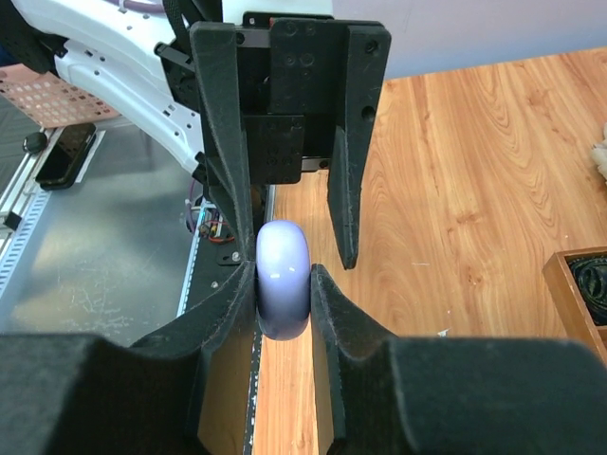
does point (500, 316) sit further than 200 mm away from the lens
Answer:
Yes
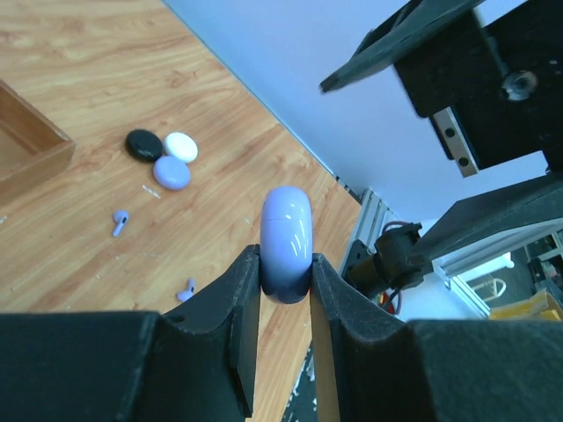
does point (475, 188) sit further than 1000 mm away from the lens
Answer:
No
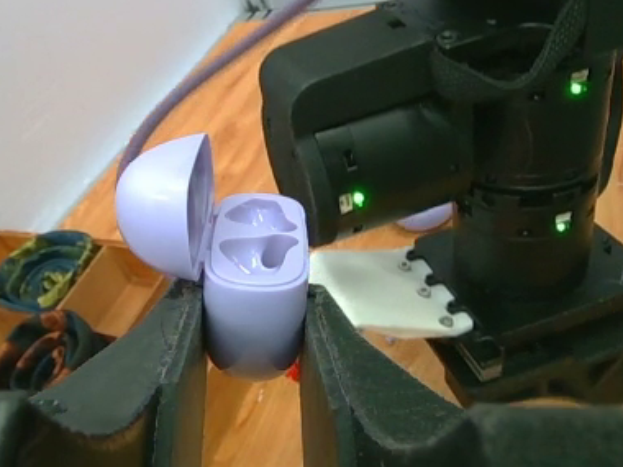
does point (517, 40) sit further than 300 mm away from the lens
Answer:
No
